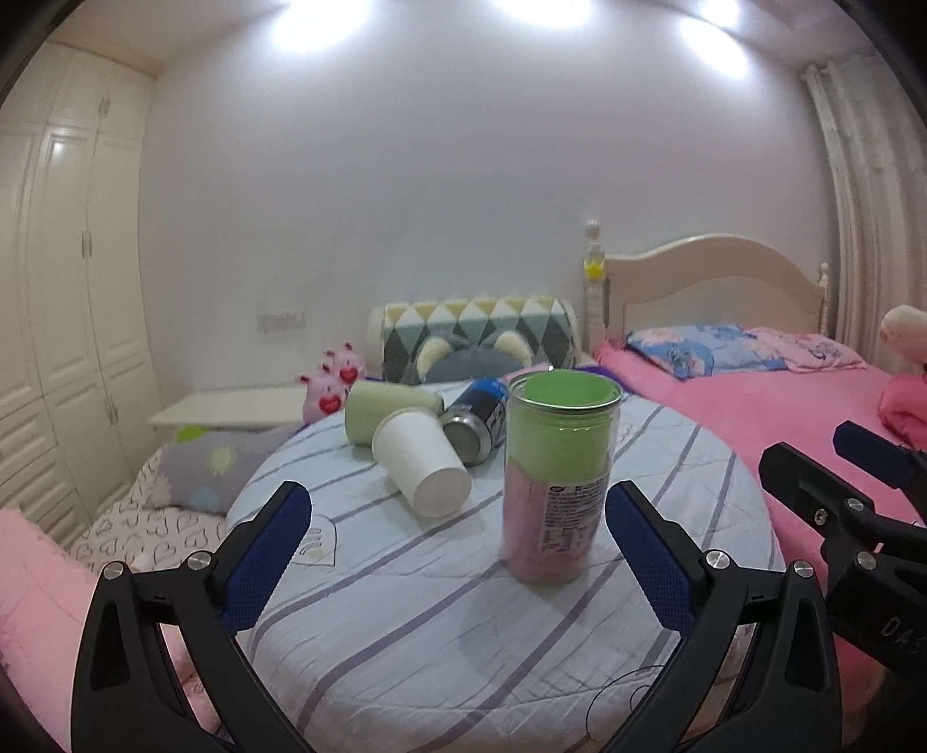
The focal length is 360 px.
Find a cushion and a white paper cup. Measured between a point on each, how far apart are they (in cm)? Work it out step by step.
Cushion: at (690, 351), depth ≈ 104.3 cm
White paper cup: at (413, 448), depth ≈ 29.5 cm
Offset across the image ≈ 86.4 cm
Depth offset = 104.3 − 29.5 = 74.8 cm
Total distance = √(offset across the image² + depth offset²) = √(86.4² + 74.8²) = 114.3 cm
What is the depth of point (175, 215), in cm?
122.6
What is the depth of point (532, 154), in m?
1.17
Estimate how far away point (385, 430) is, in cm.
32.4
